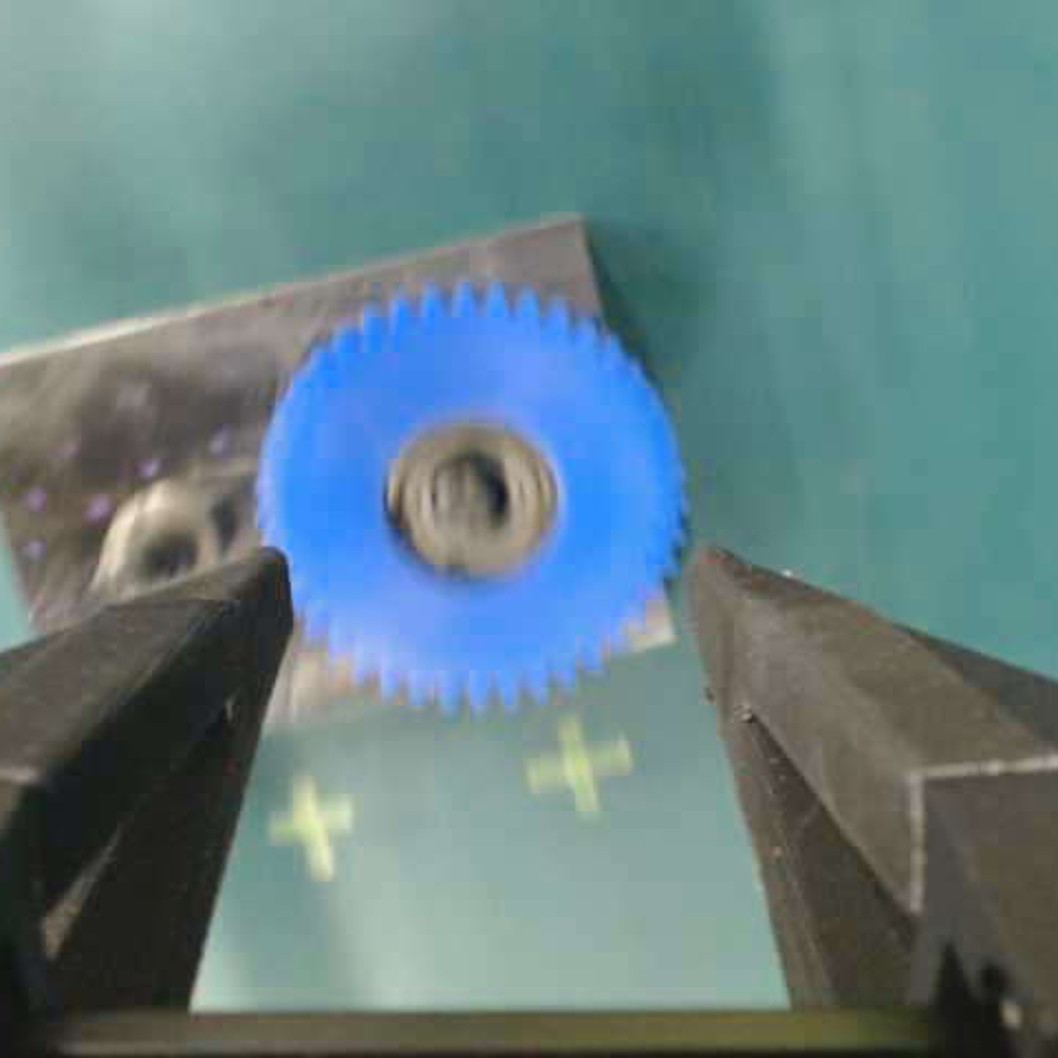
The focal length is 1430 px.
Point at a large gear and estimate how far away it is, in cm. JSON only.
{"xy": [444, 369], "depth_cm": 28.6}
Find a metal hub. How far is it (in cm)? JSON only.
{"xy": [472, 494], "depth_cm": 29.3}
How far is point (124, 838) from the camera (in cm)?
12.4
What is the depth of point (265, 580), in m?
0.143
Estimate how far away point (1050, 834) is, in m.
0.082
